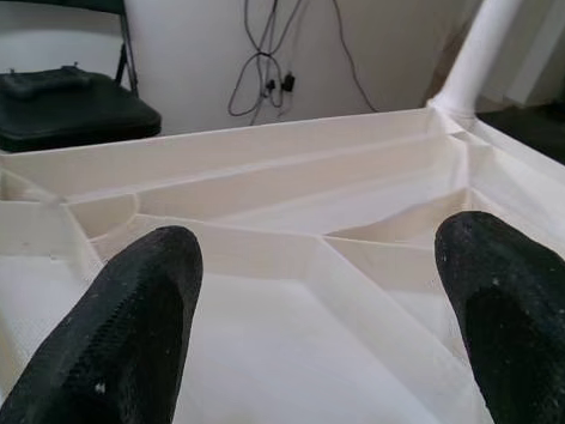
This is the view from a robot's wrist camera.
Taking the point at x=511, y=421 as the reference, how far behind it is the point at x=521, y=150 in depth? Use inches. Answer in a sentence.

The depth of the point at x=521, y=150 exceeds that of the point at x=511, y=421 by 13.8 inches.

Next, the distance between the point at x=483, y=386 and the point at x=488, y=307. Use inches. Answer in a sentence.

The direct distance between the point at x=483, y=386 and the point at x=488, y=307 works out to 0.5 inches.

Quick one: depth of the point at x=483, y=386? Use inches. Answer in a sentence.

Looking through the camera, the point at x=483, y=386 is about 3.3 inches away.

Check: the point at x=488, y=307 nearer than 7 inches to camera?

Yes.

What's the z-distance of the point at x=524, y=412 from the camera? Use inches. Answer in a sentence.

The distance between the lens and the point at x=524, y=412 is 2.8 inches.

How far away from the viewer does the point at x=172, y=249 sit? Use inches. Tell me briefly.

The depth of the point at x=172, y=249 is 3.5 inches.

